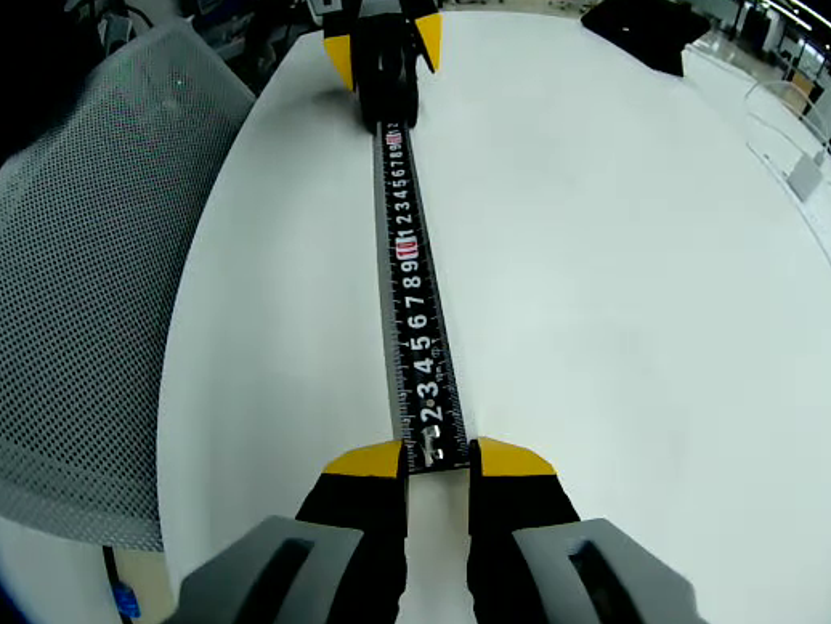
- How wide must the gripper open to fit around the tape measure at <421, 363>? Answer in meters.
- My estimate is 0.023 m.
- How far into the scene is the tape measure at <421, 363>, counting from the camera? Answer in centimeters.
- It's about 13.8 cm away.
